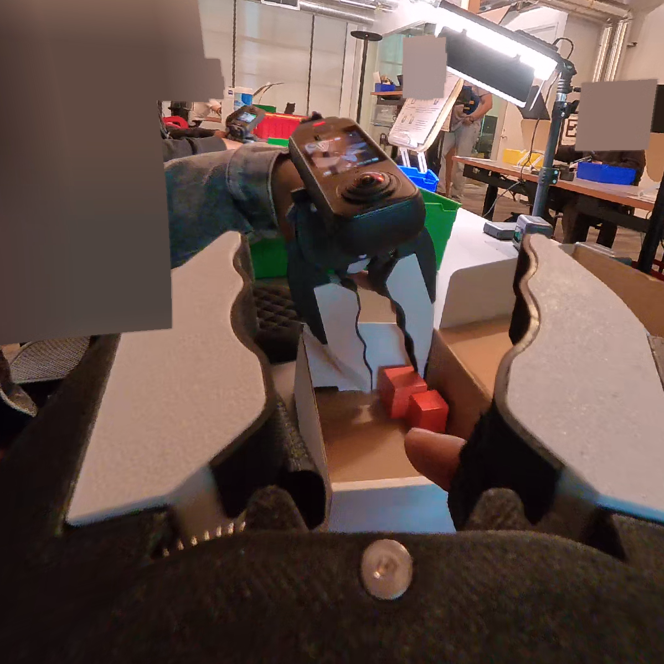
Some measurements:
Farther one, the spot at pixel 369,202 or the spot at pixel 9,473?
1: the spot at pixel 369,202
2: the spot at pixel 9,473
1
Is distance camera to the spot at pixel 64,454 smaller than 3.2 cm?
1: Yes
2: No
2
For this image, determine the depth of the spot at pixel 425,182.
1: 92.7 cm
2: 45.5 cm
1
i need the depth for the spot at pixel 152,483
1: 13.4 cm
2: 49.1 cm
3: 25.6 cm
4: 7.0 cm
4
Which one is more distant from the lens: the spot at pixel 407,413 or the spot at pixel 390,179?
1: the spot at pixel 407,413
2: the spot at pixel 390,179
1
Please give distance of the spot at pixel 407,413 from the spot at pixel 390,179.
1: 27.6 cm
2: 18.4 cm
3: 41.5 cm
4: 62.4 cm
2
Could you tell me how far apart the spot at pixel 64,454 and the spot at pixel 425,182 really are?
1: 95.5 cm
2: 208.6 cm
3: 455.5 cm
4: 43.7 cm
1
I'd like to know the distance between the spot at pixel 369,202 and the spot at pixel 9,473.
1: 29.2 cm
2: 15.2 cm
2
